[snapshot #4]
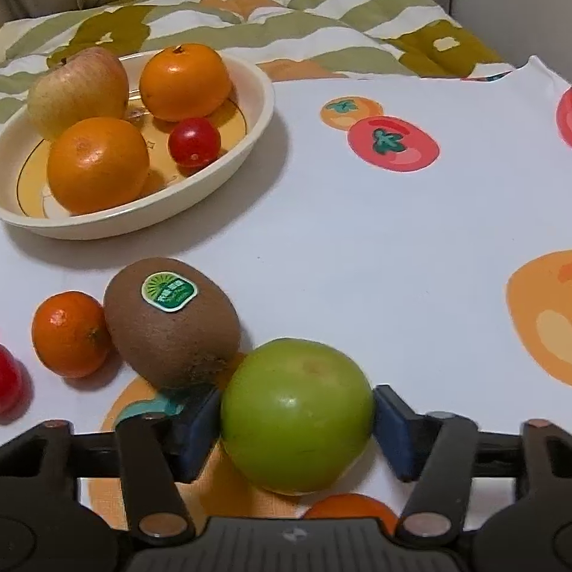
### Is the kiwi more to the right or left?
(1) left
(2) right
(1)

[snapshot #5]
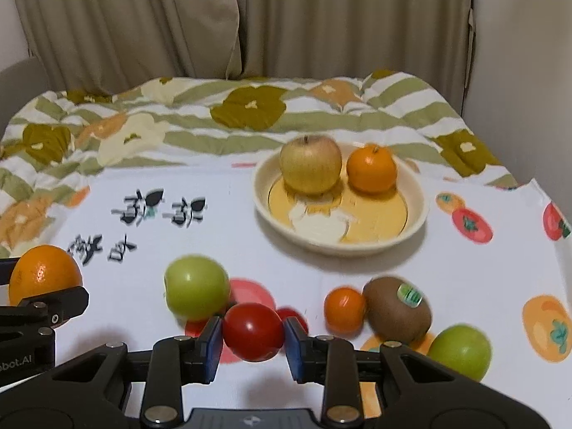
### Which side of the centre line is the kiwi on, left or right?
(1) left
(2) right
(2)

